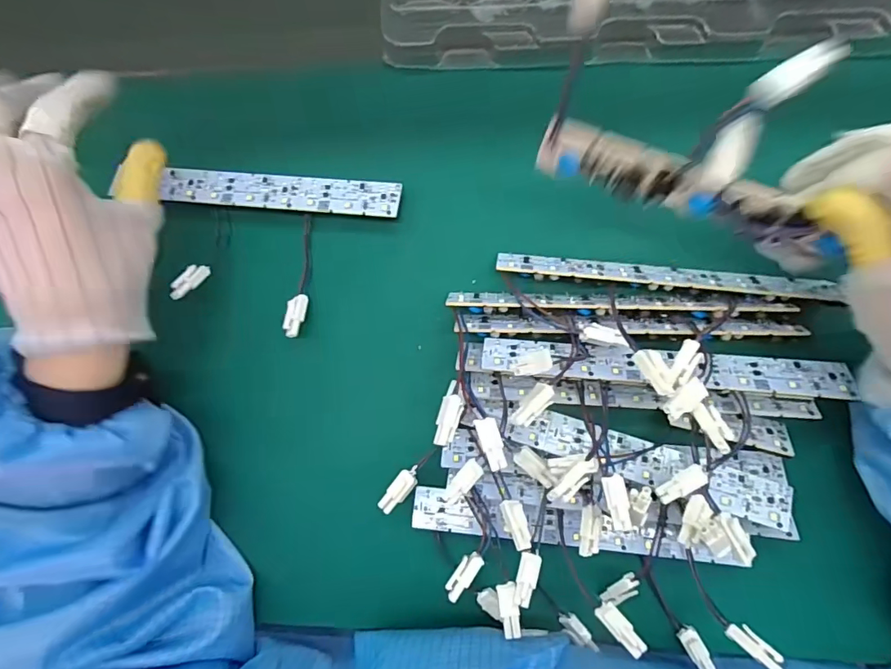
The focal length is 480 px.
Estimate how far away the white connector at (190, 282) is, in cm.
28.6
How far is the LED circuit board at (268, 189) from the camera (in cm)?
30.6
